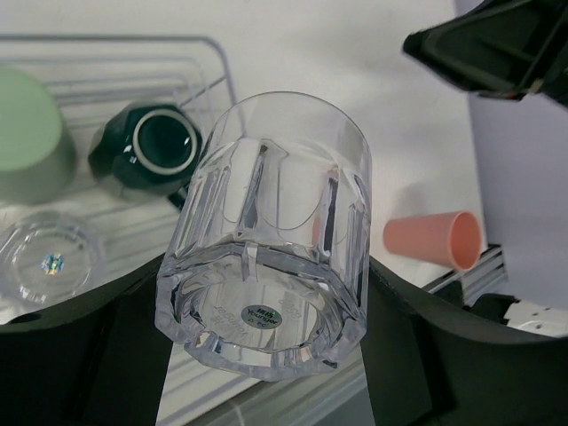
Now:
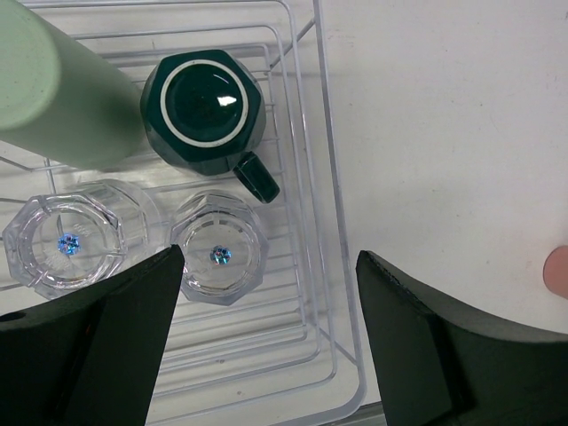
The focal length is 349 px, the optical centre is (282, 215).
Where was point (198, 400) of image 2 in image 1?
hidden
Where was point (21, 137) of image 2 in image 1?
[21, 175]
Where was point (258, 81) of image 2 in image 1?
hidden
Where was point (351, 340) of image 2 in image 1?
hidden
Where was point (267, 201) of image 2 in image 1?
hidden
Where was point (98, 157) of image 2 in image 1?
[47, 190]
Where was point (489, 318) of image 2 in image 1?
on the gripper
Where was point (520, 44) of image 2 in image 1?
[350, 89]
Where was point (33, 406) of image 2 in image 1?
on the gripper
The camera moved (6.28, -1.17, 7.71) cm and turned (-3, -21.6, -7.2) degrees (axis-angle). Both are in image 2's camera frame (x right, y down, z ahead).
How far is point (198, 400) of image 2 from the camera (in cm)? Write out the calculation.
In image 1: hidden, so can't triangulate
Depth ≈ 34.3 cm
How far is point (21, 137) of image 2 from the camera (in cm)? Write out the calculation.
In image 1: (21, 175)
Lens distortion: small
Corrected for the turn = (21, 175) rotated by (3, 21.6, 7.2) degrees = (192, 145)
Shift in x = 192 - 21 = 171 px
Pixels from centre = 192 - 282 = -90 px
Depth = (focal length * move right - pixels from centre * move ahead) / shift = (349 * 6.28 - (-90) * 7.71) / 171 = (2191.72 - (-693.9)) / 171 = 2885.62 / 171 = 16.9 cm
